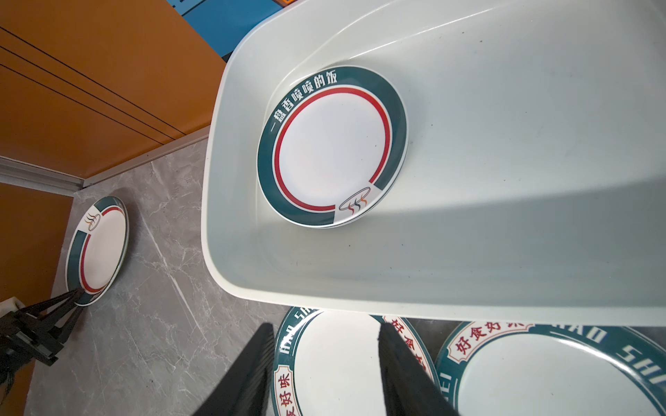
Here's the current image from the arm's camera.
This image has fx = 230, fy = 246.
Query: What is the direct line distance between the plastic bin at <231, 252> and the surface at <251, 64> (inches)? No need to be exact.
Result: 9 inches
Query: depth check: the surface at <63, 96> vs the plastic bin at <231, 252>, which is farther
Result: the surface at <63, 96>
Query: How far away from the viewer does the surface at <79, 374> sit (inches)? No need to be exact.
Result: 17 inches
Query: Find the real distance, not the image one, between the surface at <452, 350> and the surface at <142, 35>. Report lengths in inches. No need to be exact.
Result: 20 inches
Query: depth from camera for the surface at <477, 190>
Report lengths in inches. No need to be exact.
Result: 9 inches
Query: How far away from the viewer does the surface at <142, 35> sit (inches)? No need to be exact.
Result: 12 inches
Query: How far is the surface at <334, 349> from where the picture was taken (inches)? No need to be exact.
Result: 10 inches
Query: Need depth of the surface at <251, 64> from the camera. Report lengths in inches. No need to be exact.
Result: 13 inches
